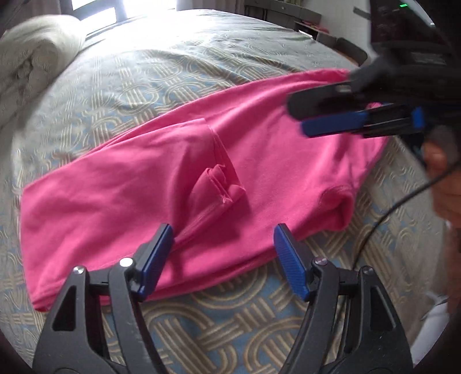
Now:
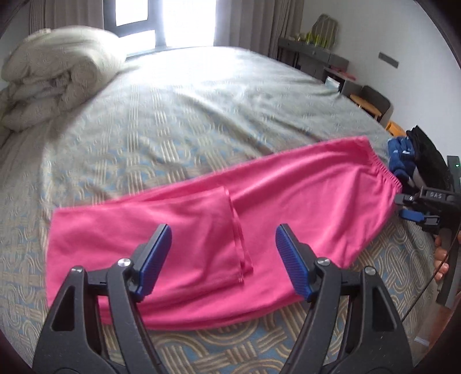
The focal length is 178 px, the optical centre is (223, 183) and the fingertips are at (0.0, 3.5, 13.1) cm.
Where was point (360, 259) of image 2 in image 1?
[366, 185]
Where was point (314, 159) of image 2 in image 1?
[295, 85]
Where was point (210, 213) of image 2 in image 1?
[184, 139]
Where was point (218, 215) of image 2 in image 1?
[194, 139]
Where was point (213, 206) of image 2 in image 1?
[186, 132]
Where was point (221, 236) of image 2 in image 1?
[201, 163]
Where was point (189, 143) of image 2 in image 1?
[156, 86]
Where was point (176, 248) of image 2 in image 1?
[148, 191]
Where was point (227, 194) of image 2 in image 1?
[203, 121]
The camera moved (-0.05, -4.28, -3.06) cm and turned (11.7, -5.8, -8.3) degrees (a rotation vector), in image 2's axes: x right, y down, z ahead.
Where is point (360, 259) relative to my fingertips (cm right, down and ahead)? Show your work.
Same point in image 1: (366, 185)
Lens distortion: too large to triangulate
Depth ≈ 17.0 cm
Right of the camera ≈ 18.4 cm
Down from the camera ≈ 10.2 cm
Offset = (right, down, depth) - fingertips = (18.4, 10.2, 17.0) - (0.0, 3.5, 13.1) = (18.4, 6.7, 3.9) cm
Between the fingers? no
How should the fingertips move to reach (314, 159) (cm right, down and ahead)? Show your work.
Same point in image 1: (295, 85)
Lens distortion: too large to triangulate
Depth ≈ 26.3 cm
Right of the camera ≈ 14.8 cm
Down from the camera ≈ -4.0 cm
Offset = (right, down, depth) - fingertips = (14.8, -4.0, 26.3) - (0.0, 3.5, 13.1) = (14.8, -7.5, 13.2) cm
Between the fingers? no
